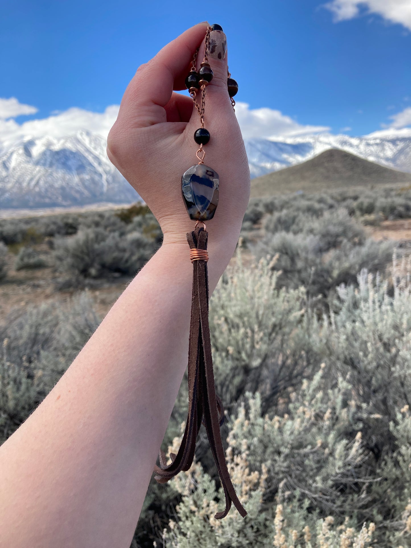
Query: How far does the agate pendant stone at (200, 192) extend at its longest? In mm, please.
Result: 31 millimeters
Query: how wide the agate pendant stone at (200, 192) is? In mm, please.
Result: 20 millimeters
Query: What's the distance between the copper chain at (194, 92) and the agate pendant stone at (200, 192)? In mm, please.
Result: 66 millimeters
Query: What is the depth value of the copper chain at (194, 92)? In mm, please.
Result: 236 millimeters
